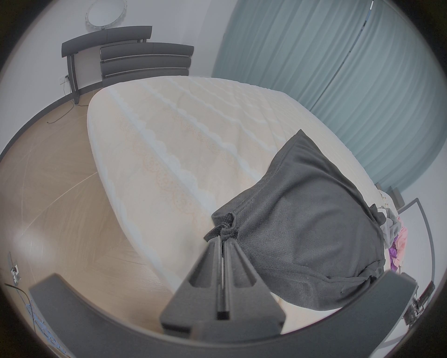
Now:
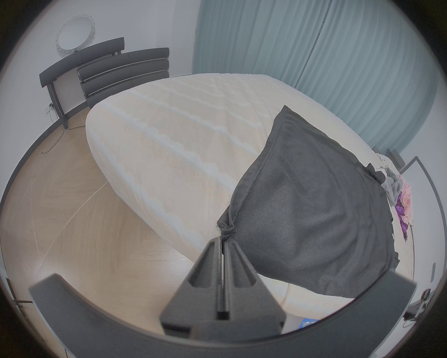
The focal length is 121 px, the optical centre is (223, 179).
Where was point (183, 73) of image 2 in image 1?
[202, 75]
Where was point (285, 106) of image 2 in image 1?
[300, 130]
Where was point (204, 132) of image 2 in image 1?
[209, 148]
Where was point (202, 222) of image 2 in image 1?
[185, 266]
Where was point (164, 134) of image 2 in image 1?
[161, 141]
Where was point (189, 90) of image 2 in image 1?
[203, 93]
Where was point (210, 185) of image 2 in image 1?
[202, 221]
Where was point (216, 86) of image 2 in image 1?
[233, 94]
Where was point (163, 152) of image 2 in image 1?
[154, 165]
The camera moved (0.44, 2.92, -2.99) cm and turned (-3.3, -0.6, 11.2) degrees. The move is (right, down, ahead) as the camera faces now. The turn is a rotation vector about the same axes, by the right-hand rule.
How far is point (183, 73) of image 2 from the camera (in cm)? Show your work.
Same point in image 1: (202, 75)
Lens distortion: too large to triangulate
Depth by eye ≈ 163.3 cm
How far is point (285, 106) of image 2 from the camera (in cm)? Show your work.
Same point in image 1: (300, 130)
Lens distortion: too large to triangulate
Depth by eye ≈ 33.8 cm
